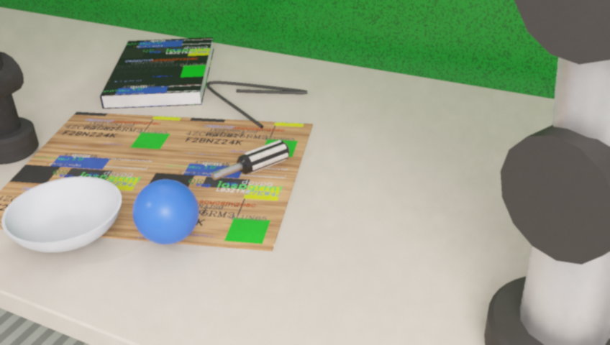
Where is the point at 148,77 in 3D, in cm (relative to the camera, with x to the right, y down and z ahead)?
(-23.4, -14.1, 100.4)

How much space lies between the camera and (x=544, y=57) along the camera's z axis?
984 millimetres

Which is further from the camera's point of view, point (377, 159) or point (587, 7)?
point (377, 159)

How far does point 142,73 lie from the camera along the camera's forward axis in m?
1.018

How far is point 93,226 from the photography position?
2.366 feet

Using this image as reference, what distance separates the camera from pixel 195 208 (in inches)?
26.72

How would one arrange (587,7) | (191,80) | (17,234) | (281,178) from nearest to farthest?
(587,7), (17,234), (281,178), (191,80)

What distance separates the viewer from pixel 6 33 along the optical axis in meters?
1.245

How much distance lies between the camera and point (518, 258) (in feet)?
2.179

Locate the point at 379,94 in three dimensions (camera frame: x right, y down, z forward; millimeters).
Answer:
(109, -114, 980)

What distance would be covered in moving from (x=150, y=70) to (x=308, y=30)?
282 mm

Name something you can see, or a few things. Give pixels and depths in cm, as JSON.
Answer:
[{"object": "ball", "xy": [165, 211], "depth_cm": 65.6}, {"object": "screwdriver", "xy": [257, 159], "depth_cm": 79.6}, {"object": "bowl", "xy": [62, 213], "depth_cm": 74.2}]

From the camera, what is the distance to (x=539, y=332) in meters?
0.524

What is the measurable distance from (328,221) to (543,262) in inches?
10.88

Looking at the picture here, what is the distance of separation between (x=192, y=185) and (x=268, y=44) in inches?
18.78

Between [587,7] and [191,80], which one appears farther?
[191,80]

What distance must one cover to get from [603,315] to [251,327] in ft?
0.946

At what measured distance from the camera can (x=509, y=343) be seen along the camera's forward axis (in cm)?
52.6
